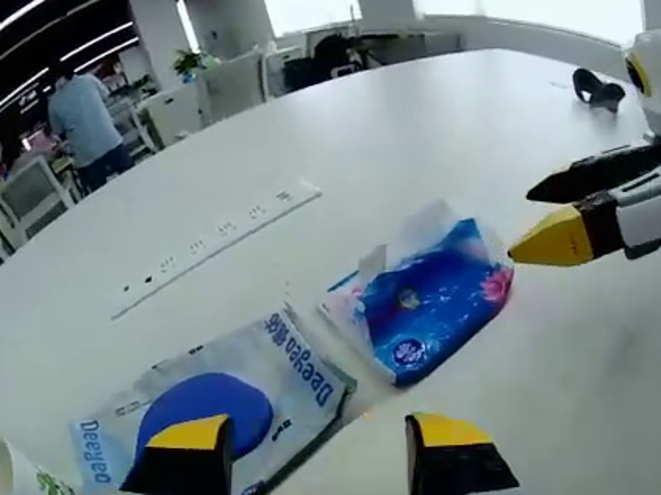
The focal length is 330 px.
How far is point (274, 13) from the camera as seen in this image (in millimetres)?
3402

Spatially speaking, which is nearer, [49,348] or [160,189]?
[49,348]

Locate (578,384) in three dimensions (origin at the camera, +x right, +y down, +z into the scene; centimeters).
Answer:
(17.5, 8.8, 16.7)

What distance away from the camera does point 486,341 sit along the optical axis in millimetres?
214

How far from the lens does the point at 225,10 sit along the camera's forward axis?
4.001 metres

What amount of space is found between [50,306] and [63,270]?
94 mm

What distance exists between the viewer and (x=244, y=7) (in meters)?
3.689

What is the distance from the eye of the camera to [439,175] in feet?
1.301

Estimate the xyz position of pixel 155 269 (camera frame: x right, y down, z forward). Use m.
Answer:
(-0.212, 0.023, 0.362)

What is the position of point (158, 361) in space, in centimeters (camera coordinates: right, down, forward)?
(-15.2, 9.9, 25.2)

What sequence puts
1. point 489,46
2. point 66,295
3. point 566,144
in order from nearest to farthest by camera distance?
point 66,295 → point 566,144 → point 489,46

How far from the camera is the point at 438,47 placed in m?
1.876

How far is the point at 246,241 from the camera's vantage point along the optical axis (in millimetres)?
364

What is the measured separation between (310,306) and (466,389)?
141 millimetres

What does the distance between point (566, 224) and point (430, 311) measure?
0.129 m

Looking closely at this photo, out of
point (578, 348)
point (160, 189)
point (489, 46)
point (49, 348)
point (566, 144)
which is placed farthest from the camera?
point (489, 46)

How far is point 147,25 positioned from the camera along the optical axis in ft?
12.129

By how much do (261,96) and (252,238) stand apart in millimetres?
1619

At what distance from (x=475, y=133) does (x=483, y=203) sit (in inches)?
8.51

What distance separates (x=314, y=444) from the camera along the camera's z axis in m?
0.180

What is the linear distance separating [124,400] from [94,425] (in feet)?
0.117

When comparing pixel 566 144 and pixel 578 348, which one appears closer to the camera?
pixel 578 348

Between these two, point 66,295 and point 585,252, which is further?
point 66,295
